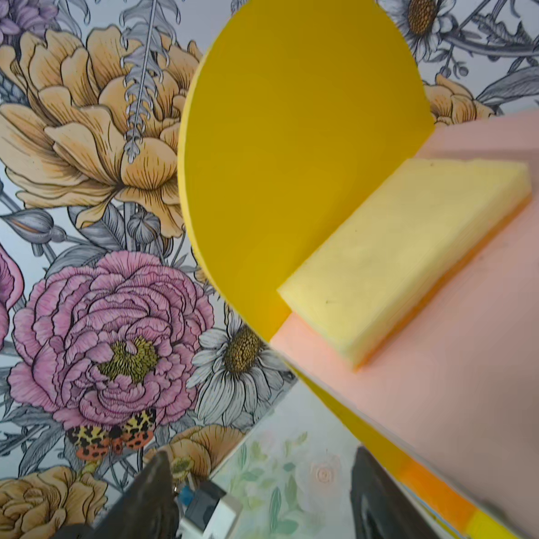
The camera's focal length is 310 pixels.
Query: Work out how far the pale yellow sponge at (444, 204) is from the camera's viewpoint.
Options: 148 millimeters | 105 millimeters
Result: 148 millimeters
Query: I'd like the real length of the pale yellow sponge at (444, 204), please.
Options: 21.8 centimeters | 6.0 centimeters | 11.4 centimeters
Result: 11.4 centimeters
